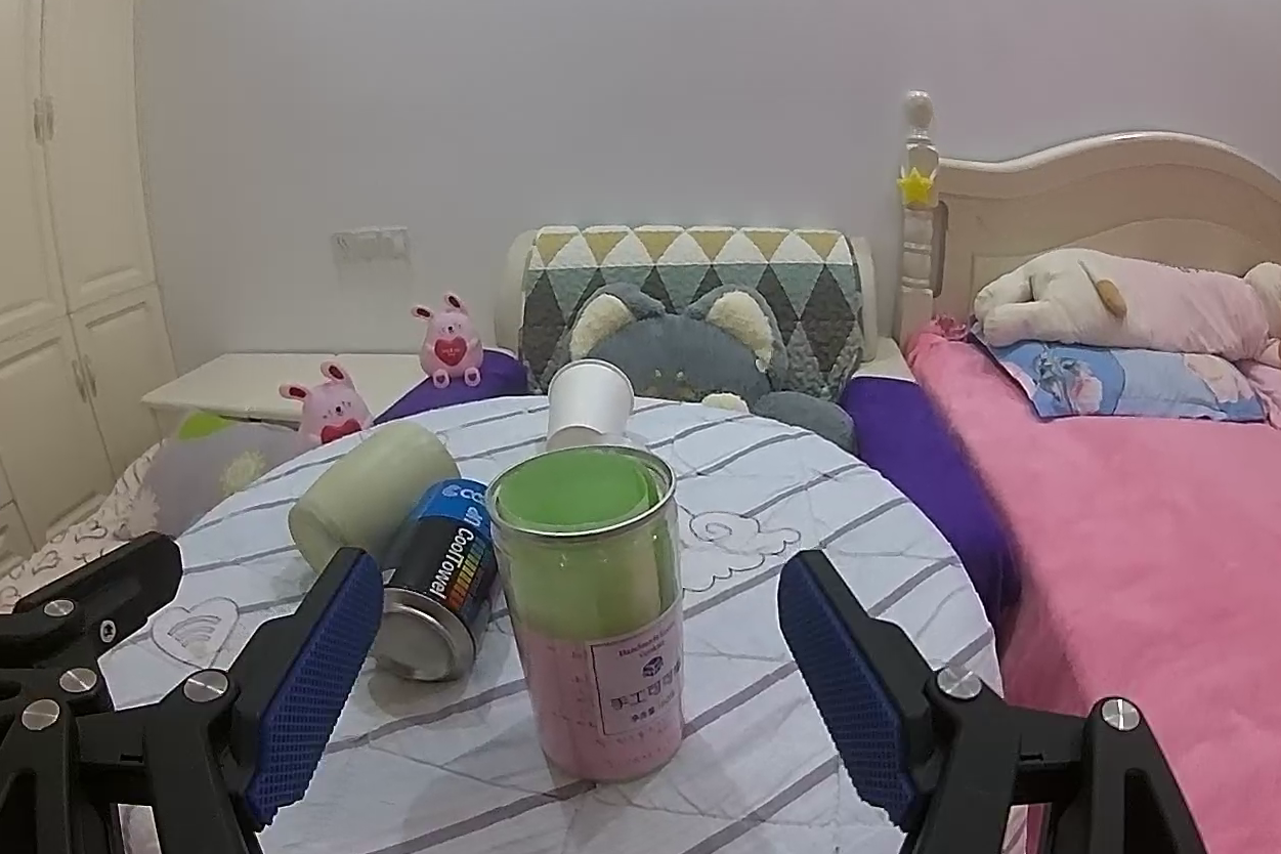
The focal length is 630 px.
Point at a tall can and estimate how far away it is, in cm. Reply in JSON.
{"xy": [602, 532], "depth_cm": 19.2}
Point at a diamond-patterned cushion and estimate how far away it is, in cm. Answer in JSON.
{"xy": [807, 279], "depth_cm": 111.5}
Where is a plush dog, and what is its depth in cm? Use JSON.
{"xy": [1086, 297], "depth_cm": 87.0}
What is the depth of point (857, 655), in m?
0.080
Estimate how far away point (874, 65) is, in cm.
105.0
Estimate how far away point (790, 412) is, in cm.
96.6
